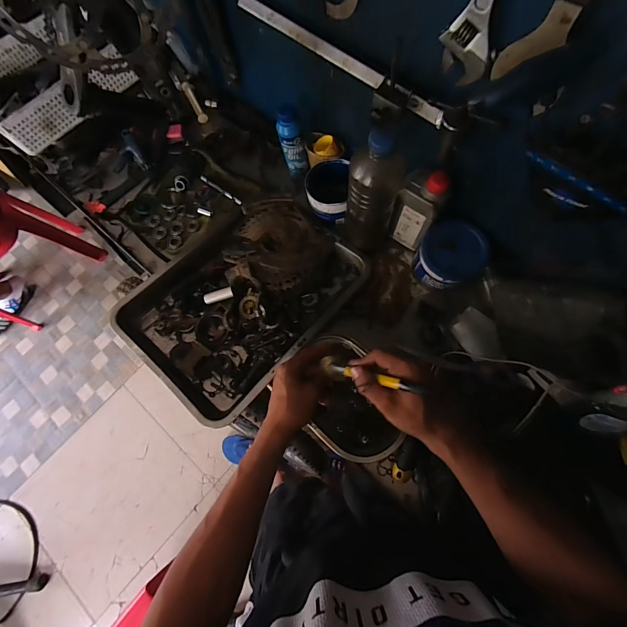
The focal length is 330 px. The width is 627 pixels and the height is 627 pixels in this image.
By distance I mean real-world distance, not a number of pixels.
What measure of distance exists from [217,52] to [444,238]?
577 mm

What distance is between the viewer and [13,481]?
4.435 feet

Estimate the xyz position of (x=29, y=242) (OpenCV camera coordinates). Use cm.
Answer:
(-148.6, -37.3, 173.8)

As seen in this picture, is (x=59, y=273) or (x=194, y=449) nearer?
(x=194, y=449)

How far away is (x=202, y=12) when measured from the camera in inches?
23.37

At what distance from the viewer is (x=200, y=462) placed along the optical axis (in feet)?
4.380

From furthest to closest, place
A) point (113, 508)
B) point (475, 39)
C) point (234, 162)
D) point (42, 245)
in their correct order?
point (42, 245)
point (113, 508)
point (234, 162)
point (475, 39)

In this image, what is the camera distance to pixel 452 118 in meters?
0.425

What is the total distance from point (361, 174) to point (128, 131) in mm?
582

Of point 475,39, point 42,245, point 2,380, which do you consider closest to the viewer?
point 475,39

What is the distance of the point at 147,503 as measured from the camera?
130.5 centimetres

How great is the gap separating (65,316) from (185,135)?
1.269 m

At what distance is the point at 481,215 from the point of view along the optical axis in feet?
1.808

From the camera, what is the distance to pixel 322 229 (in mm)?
645

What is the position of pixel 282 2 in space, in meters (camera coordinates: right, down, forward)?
(-0.044, -0.440, 0.470)

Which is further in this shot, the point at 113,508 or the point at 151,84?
the point at 113,508

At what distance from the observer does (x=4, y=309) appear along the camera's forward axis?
4.810 ft

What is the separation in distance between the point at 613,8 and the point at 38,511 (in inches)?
77.69

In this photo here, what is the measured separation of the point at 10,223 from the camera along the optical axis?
125.1 cm

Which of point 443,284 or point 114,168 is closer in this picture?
point 443,284

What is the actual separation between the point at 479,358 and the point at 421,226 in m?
0.247

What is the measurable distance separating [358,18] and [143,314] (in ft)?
1.831

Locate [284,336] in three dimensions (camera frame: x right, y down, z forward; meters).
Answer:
(-0.050, 0.040, 0.573)
